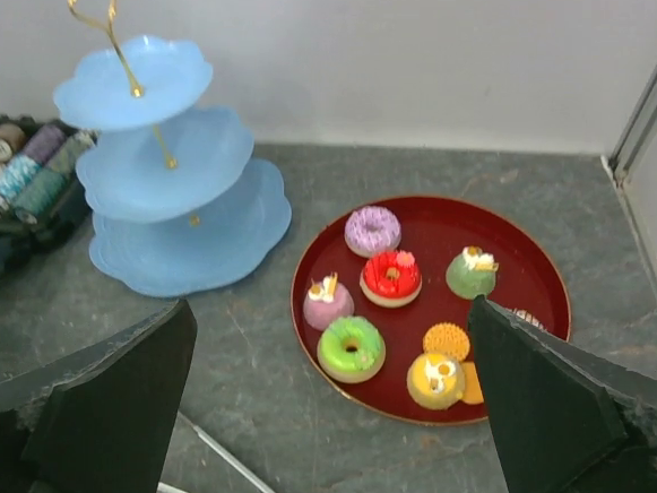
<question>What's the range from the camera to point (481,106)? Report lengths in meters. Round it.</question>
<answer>0.69</answer>
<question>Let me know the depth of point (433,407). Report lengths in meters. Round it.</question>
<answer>0.46</answer>
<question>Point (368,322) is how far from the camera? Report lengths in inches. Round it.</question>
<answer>20</answer>
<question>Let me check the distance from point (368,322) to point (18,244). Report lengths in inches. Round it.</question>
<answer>16</answer>
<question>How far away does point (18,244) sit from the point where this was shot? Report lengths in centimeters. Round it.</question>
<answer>56</answer>
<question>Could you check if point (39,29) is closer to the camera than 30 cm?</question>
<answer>No.</answer>
